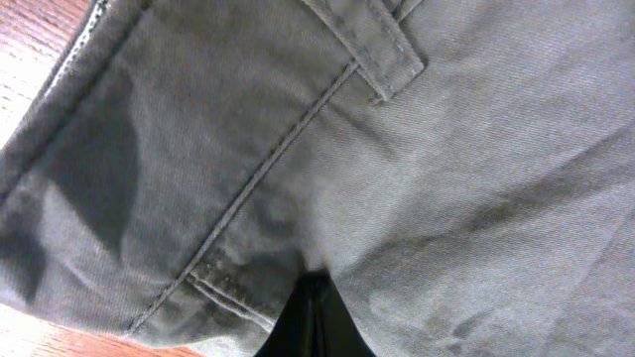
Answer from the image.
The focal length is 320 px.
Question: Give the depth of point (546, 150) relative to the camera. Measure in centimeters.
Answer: I'd say 8.2cm.

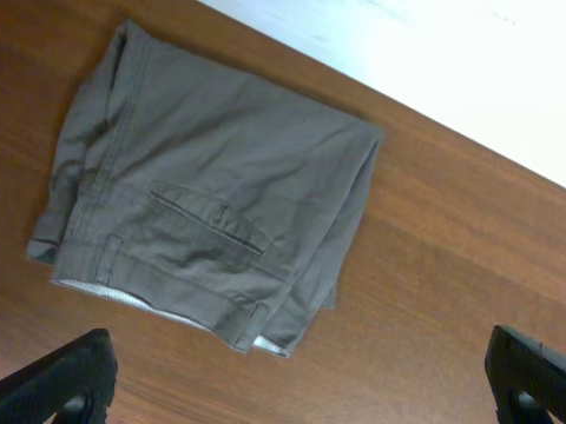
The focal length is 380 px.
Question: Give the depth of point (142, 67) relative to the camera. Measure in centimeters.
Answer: I'd say 40.6cm.

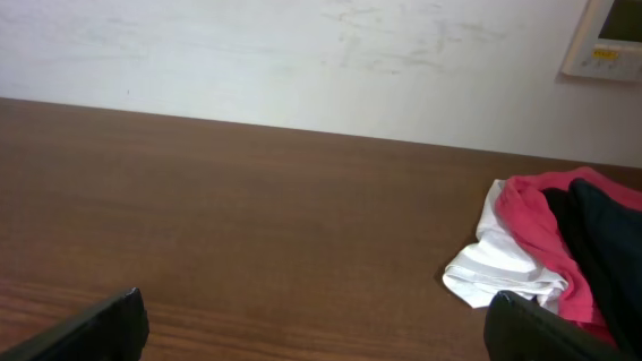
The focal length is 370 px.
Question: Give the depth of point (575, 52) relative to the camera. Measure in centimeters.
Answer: I'd say 52.3cm.

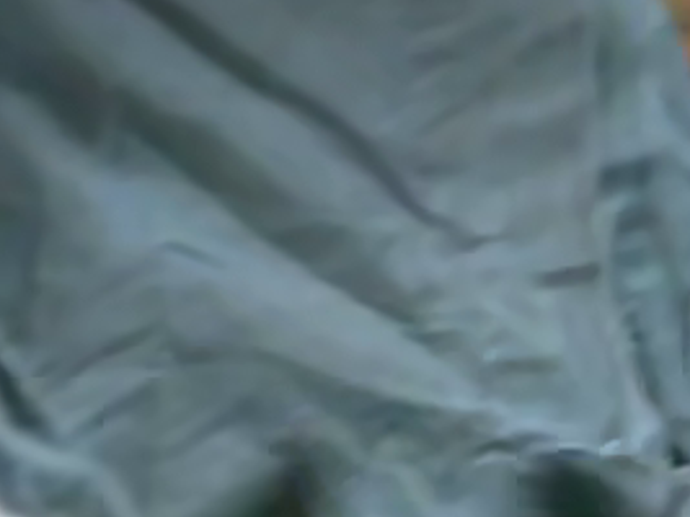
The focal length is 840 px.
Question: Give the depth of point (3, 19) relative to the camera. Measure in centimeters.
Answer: I'd say 28.9cm.

